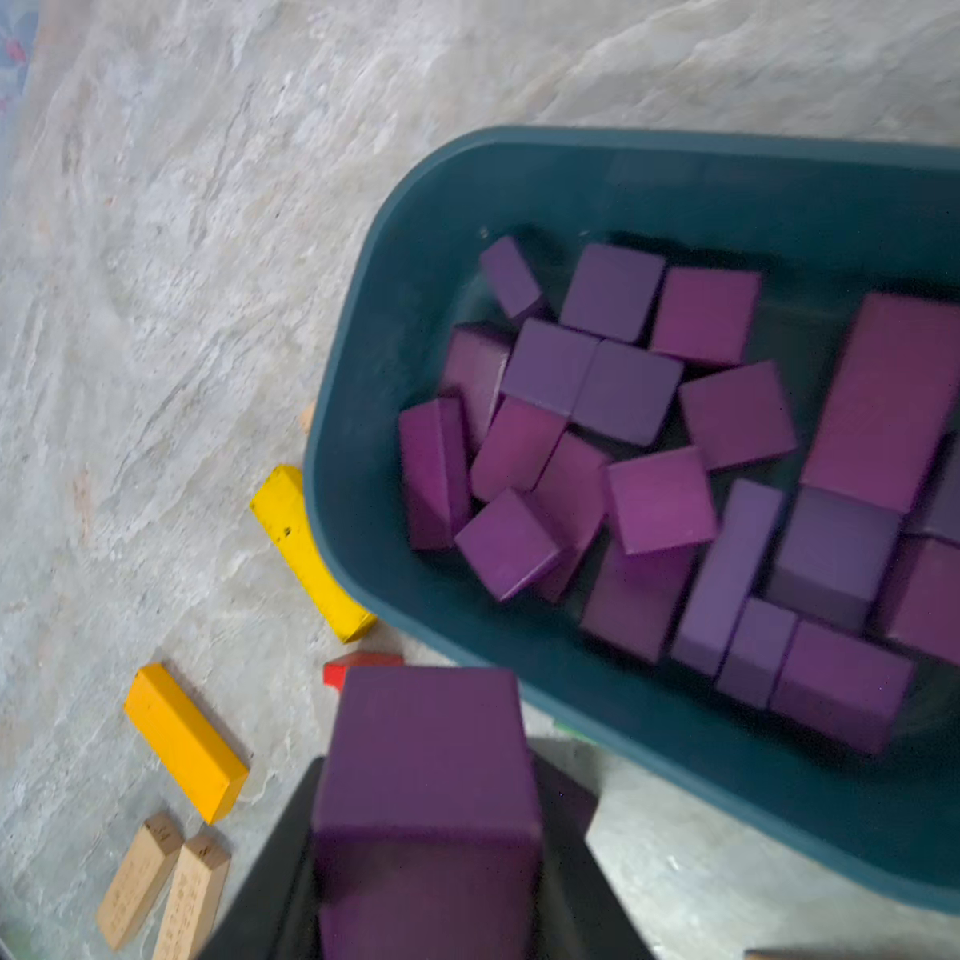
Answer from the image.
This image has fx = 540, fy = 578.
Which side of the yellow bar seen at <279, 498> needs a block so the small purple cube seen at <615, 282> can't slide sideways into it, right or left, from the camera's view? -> right
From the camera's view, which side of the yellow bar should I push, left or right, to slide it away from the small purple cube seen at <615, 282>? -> right
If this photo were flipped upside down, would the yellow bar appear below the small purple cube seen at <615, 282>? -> no
